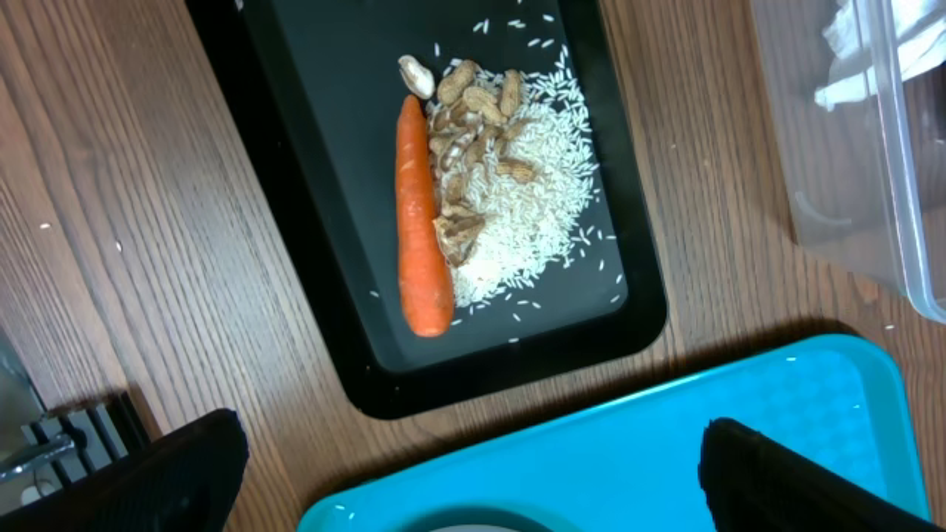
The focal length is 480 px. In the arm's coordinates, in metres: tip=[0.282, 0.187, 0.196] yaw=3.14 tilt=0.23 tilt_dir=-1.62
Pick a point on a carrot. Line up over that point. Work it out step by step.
Carrot: at (424, 281)
Where the gripper would land: (471, 256)
Offset right in the image ~ -0.026 m
Offset up in the image ~ -0.013 m
Image right, in the arm's axes = (cos(yaw), sin(yaw)) = (cos(3.14), sin(3.14)) = (-1.000, 0.002)
Image up, in the arm's axes = (-sin(yaw), cos(yaw)) = (-0.002, -1.000)
Move = offset right * image right + offset up * image up = -0.026 * (-1.000, 0.002) + (-0.013) * (-0.002, -1.000) = (0.026, 0.013) m
New position = tip + move = (0.282, 0.187) + (0.026, 0.013) = (0.308, 0.200) m
Length of the move = sqrt(0.026**2 + 0.013**2) = 0.029 m
Lined up to begin with (within 0.02 m)? 0.029 >= 0.02, so no
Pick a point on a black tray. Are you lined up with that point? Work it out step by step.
Black tray: at (303, 53)
Where the gripper would land: (471, 256)
Offset right in the image ~ -0.095 m
Offset up in the image ~ 0.111 m
Image right, in the arm's axes = (cos(yaw), sin(yaw)) = (cos(3.14), sin(3.14)) = (-1.000, 0.002)
Image up, in the arm's axes = (-sin(yaw), cos(yaw)) = (-0.002, -1.000)
Move = offset right * image right + offset up * image up = -0.095 * (-1.000, 0.002) + 0.111 * (-0.002, -1.000) = (0.095, -0.111) m
New position = tip + move = (0.282, 0.187) + (0.095, -0.111) = (0.377, 0.076) m
Length of the move = sqrt(0.095**2 + (-0.111)**2) = 0.146 m
Lined up (within 0.02 m)? 0.146 >= 0.02, so no
